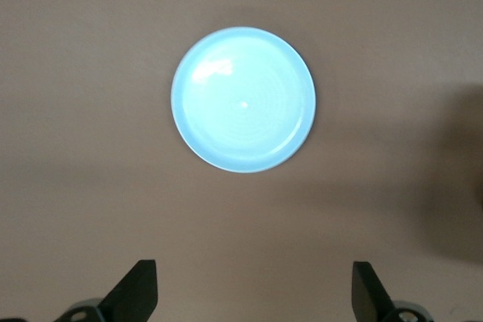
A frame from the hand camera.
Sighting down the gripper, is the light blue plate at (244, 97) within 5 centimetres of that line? No.
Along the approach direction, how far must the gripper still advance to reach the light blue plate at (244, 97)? 11.3 inches.
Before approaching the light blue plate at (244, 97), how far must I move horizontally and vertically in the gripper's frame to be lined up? 1.2 inches to the left, then 4.5 inches up.
